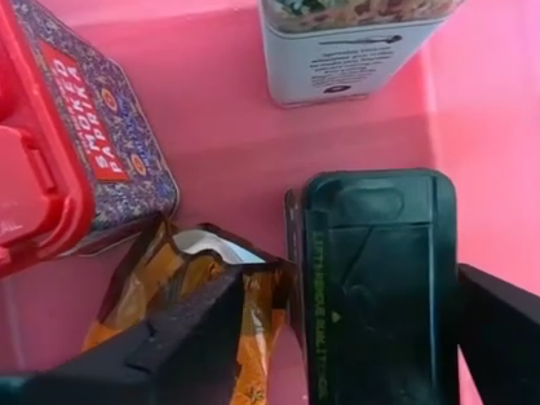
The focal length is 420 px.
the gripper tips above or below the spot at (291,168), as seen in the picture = below
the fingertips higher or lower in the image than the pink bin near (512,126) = lower
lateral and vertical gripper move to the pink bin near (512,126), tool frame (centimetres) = 7.0 to the right, then 2.9 up
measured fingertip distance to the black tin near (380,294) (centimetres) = 3.1
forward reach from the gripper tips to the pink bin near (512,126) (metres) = 0.070
